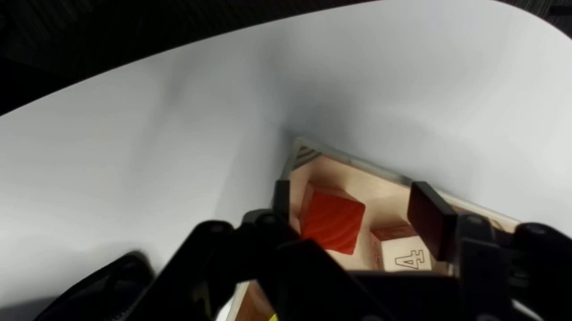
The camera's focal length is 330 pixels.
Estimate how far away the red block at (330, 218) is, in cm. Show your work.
Physical span ≈ 3.4 cm
Endpoints: (305, 212), (360, 227)
Span in the image = √((360 − 305)² + (227 − 212)²) = 57 px
Distance = focal length × physical span ÷ span in the image = 330 × 3.4 ÷ 57 = 19.7 cm
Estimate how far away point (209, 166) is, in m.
0.239
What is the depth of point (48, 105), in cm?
23.6
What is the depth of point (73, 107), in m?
0.236
